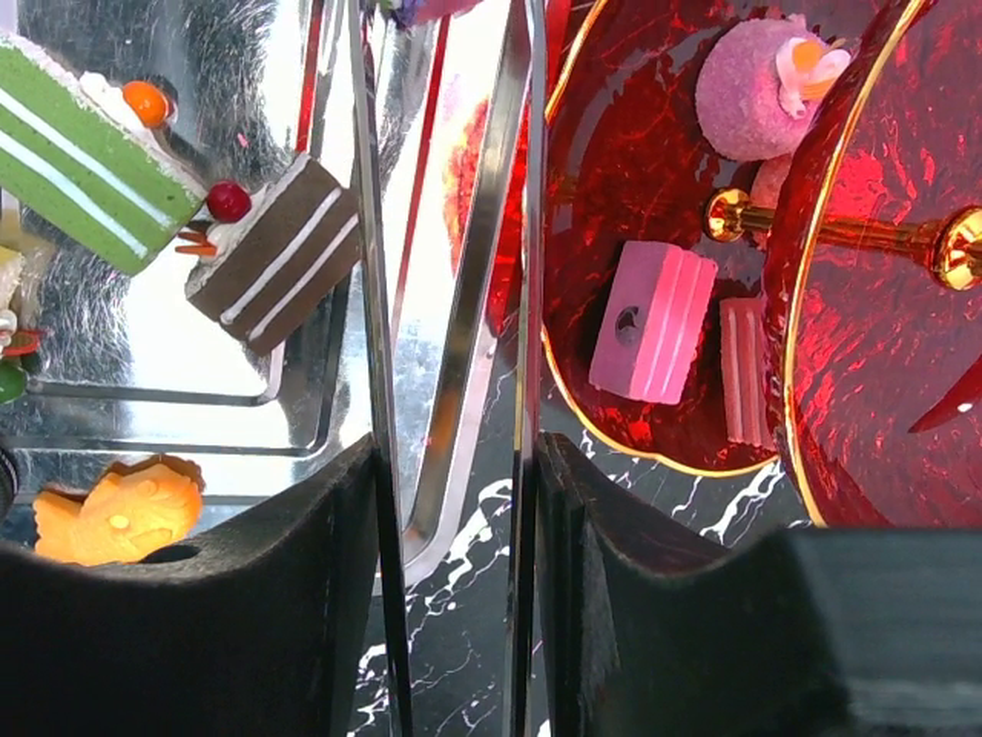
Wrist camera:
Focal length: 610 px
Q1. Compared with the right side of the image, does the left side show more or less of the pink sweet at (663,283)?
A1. less

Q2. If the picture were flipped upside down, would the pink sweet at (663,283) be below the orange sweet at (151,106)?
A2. no

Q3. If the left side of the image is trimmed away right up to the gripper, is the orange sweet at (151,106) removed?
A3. yes

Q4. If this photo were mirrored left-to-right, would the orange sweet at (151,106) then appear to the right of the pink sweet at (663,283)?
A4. yes

